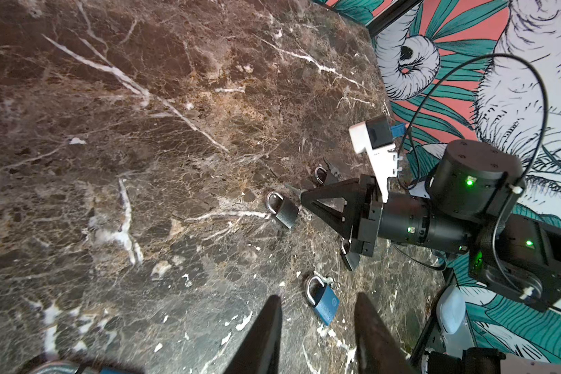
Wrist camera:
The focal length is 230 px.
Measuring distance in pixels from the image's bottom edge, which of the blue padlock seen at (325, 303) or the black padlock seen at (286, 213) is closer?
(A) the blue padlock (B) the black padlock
(A) the blue padlock
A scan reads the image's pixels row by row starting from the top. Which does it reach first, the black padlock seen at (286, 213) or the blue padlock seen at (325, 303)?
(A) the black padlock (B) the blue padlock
(A) the black padlock
